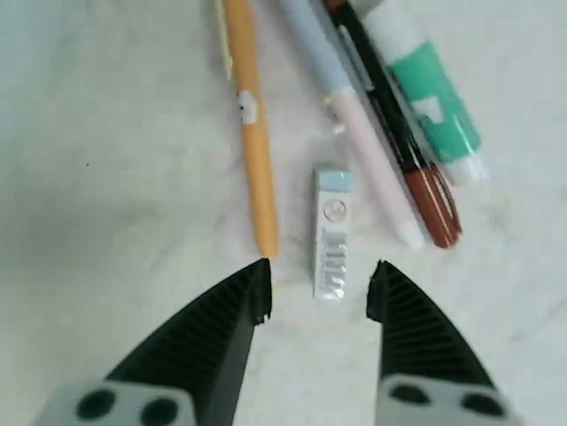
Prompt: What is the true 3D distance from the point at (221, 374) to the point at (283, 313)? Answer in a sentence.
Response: The straight-line distance between the point at (221, 374) and the point at (283, 313) is 0.125 meters.

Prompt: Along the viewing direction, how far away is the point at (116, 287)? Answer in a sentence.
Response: Measured from the camera, the point at (116, 287) is 0.202 meters away.

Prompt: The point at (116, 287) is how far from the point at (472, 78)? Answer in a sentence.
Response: The real-world distance between the point at (472, 78) and the point at (116, 287) is approximately 0.199 meters.

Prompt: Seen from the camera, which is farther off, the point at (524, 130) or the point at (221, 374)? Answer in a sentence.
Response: As for the point at (524, 130) and the point at (221, 374), the farther away is the point at (524, 130).

